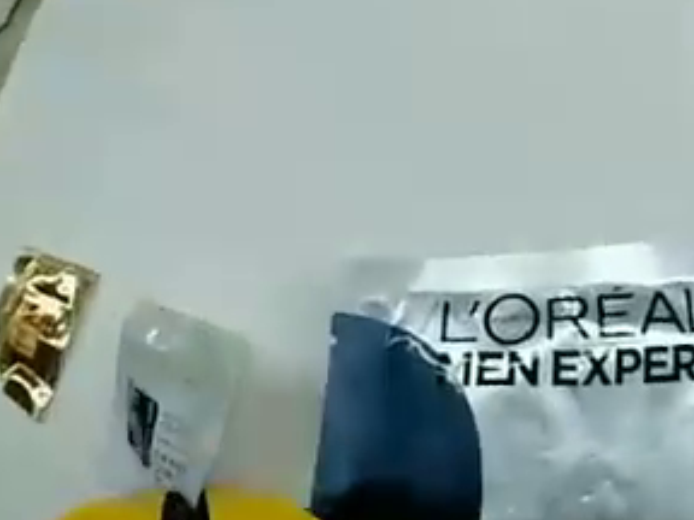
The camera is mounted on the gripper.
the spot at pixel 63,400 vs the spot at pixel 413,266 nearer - The spot at pixel 413,266
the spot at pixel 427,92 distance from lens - 5.5 inches
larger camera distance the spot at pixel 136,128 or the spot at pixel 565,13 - The spot at pixel 136,128
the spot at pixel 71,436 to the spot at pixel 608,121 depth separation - 1.5 inches
